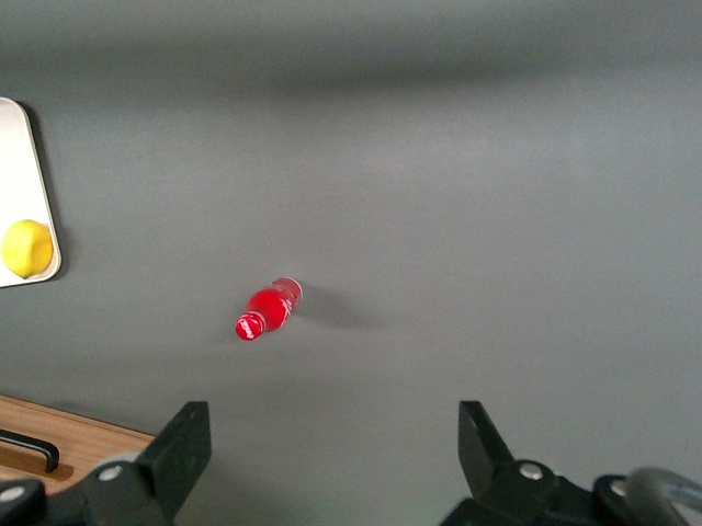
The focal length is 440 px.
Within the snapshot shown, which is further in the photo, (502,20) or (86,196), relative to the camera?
(86,196)

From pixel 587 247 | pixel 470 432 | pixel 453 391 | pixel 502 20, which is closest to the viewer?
pixel 470 432

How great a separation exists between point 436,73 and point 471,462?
0.564m

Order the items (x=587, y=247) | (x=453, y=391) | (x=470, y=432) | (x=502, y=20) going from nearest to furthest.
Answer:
(x=470, y=432) < (x=502, y=20) < (x=587, y=247) < (x=453, y=391)

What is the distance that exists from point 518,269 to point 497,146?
176 mm

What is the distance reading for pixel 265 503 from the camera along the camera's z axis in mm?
706

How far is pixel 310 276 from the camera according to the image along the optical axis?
2.098ft

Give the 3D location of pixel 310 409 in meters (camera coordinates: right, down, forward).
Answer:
(-0.072, 0.230, 0.669)

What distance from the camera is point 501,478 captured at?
0.100 meters

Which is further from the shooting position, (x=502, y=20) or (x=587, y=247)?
(x=587, y=247)

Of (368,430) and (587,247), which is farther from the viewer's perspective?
(368,430)

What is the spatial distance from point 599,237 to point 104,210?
2.324ft

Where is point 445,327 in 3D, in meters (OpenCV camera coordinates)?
(0.130, 0.100, 0.643)

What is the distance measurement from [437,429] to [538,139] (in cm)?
45.0

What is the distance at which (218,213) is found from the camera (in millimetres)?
629

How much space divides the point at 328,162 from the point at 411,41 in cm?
19.5

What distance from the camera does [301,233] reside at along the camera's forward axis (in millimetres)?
631

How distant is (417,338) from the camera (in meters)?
0.646

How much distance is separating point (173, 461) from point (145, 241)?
0.590 meters

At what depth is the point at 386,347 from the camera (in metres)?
0.648

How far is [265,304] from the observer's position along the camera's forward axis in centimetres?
50.8

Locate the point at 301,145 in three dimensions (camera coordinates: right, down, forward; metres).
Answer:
(-0.080, -0.161, 0.611)

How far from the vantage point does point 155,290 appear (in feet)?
2.132
